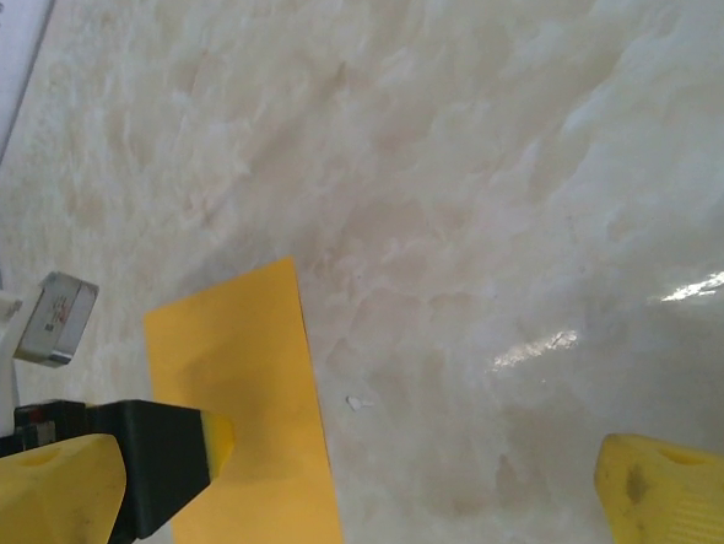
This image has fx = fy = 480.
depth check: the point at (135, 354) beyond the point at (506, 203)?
Yep.
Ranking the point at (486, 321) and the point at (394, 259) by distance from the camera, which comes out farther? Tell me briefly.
The point at (394, 259), it's more distant.
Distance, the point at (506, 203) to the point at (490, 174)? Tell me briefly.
About 1.3 centimetres.
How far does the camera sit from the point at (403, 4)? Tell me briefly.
20.1 centimetres from the camera.
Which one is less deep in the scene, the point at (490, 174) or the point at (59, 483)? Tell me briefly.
Pretty sure it's the point at (59, 483).
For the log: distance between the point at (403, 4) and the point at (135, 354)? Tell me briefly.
The distance is about 33.6 centimetres.
